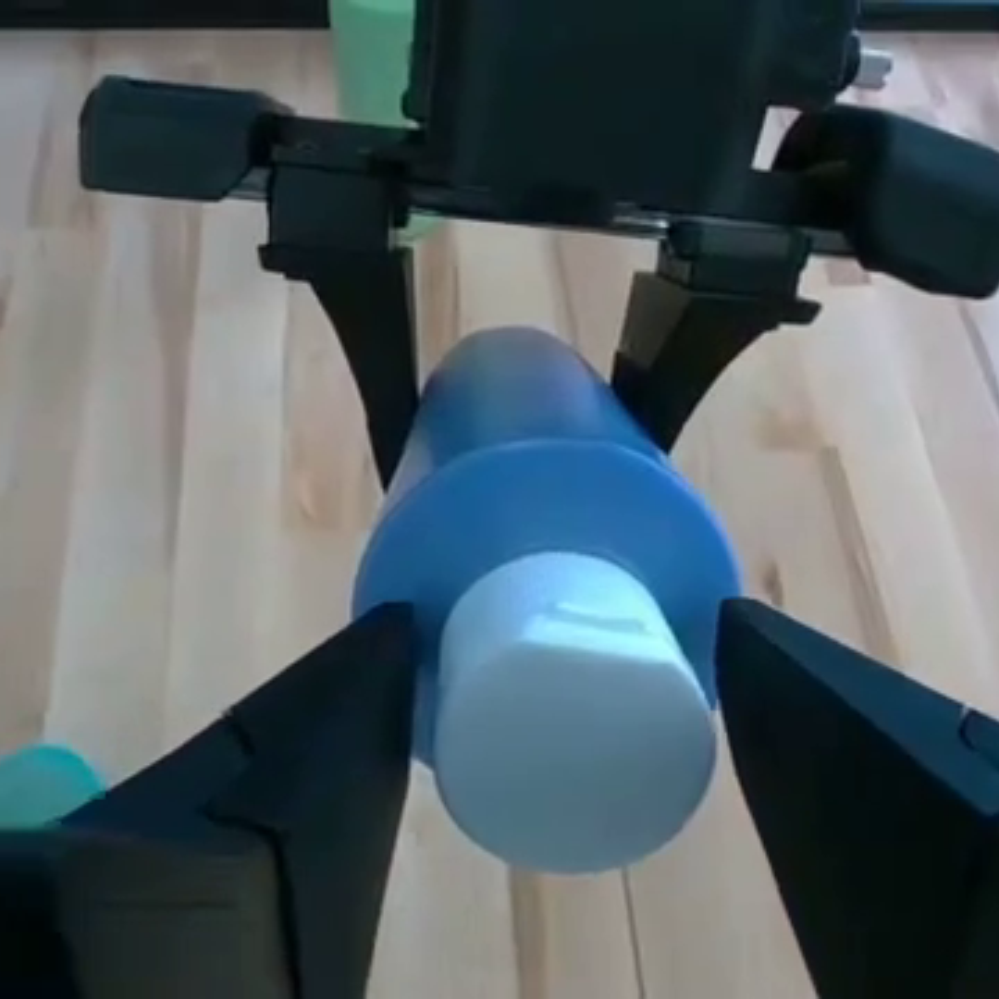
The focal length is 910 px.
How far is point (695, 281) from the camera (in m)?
0.186
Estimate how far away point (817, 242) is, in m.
0.187
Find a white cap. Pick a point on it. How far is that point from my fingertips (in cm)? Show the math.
Where the fingertips would meet: pixel (588, 644), depth ≈ 10.9 cm
White cap: pixel (575, 725), depth ≈ 8.6 cm
Forward = object depth − fingertip depth = 8.6 − 10.9 = -2.3 cm
Right of the fingertips ≈ -0.3 cm
Down from the fingertips ≈ 0.4 cm
Straight-line distance = √(forward² + right² + down²) = √((-2.3)² + (-0.3)² + 0.4²) = 2.4 cm
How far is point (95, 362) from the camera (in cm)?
42.7
